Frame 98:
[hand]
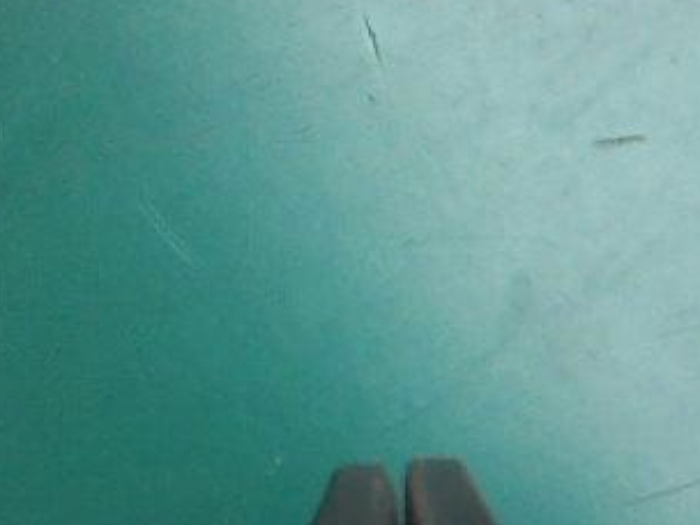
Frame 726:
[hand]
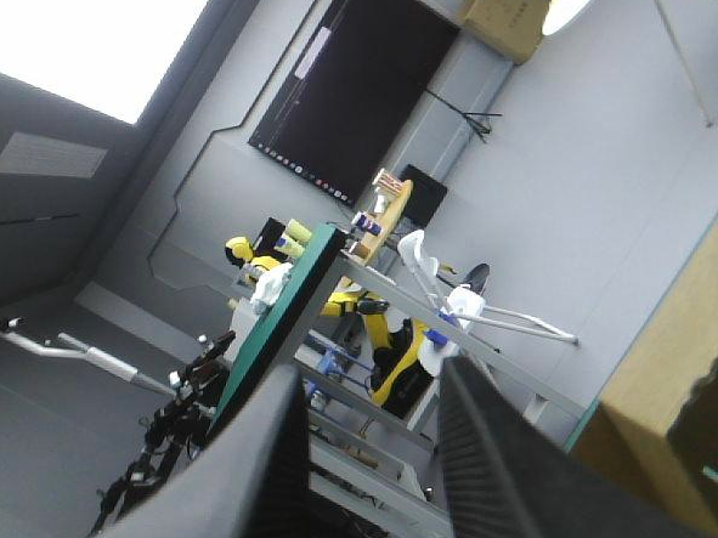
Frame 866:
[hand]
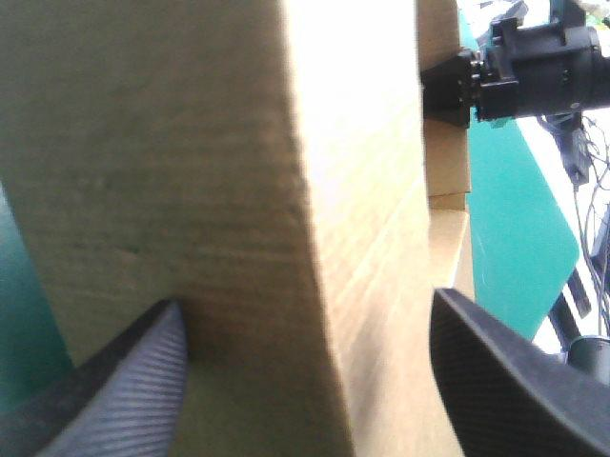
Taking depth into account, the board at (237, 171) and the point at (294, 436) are 2.6 inches apart.
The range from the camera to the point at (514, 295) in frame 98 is 8.1 inches.
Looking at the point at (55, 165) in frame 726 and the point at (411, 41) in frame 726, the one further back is the point at (411, 41) in frame 726.
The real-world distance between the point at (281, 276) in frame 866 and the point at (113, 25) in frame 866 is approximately 2.5 inches.
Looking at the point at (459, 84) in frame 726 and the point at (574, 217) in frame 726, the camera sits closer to the point at (574, 217) in frame 726.
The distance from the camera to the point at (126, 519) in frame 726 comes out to 2.7 inches.
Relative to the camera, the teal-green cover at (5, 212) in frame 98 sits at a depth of 8.9 inches.
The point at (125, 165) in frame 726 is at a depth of 231.3 inches.
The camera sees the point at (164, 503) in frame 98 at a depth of 8.3 inches.
